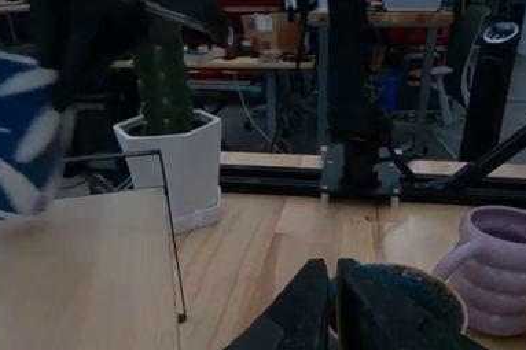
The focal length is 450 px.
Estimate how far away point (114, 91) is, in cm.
286.1
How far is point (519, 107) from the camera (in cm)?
376.5
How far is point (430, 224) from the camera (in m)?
0.627
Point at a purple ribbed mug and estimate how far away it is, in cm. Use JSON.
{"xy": [500, 258], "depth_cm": 38.4}
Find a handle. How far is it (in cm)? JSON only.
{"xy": [466, 250], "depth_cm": 38.9}
